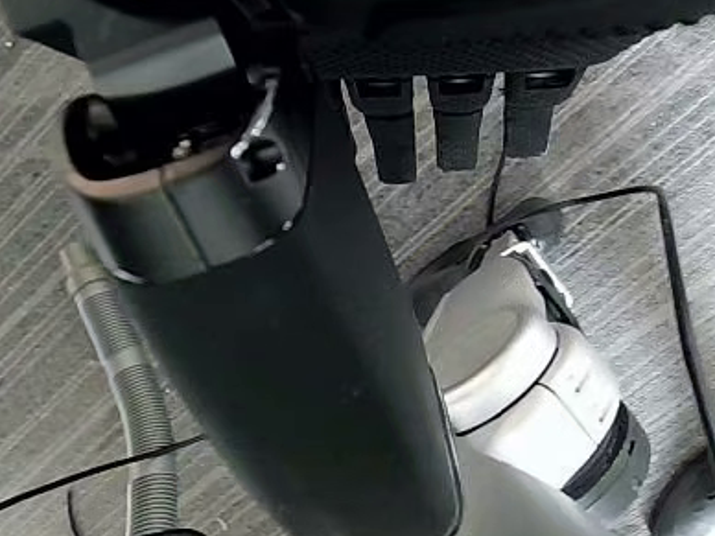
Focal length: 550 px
1. Compared with point [2, 116], is point [656, 245] closer to the camera?
yes
2. How far into the scene is point [146, 255], counting from the camera?
2.6 in
3. Is it more than 60 in from the camera to point [422, 186]?
no
4. Give me the range from the camera to point [553, 166].
22.9 in
5. please estimate depth for point [712, 85]
21.1 in
6. What is the distance between the camera and point [684, 524]?
23.4 in
7. Calculate the distance from point [656, 245] to point [553, 166].
5.4 in
